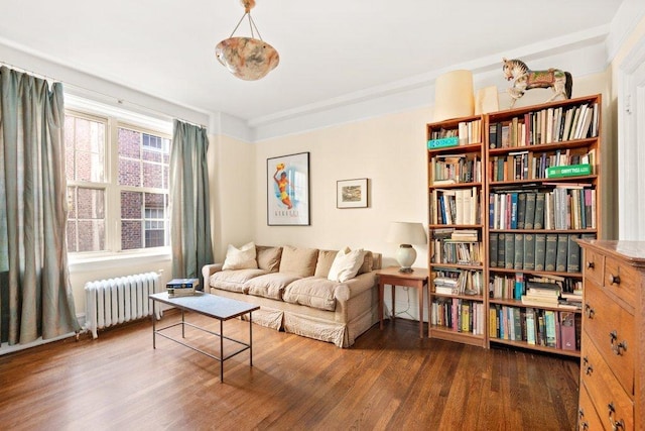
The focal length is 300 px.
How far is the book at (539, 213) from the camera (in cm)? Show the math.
Opposite edges: (540, 192), (538, 229)
Physical span ≈ 31.2 cm
Span in pixels = sqrt((540 - 538)^2 + (229 - 192)^2) = 37 px
Distance = focal length * physical span / span in pixels = 300 * 31.2 / 37 = 253.0 cm
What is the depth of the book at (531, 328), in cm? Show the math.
Opposite edges: (530, 308), (531, 344)
Physical span ≈ 30.6 cm
Span in pixels = sqrt((531 - 530)^2 + (344 - 308)^2) = 36 px
Distance = focal length * physical span / span in pixels = 300 * 30.6 / 36 = 255.0 cm
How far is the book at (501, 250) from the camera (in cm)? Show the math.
Opposite edges: (502, 233), (501, 267)
Physical span ≈ 30.2 cm
Span in pixels = sqrt((502 - 501)^2 + (267 - 233)^2) = 34 px
Distance = focal length * physical span / span in pixels = 300 * 30.2 / 34 = 266.5 cm
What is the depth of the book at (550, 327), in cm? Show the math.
Opposite edges: (550, 311), (551, 346)
Physical span ≈ 29.9 cm
Span in pixels = sqrt((551 - 550)^2 + (346 - 311)^2) = 35 px
Distance = focal length * physical span / span in pixels = 300 * 29.9 / 35 = 256.3 cm
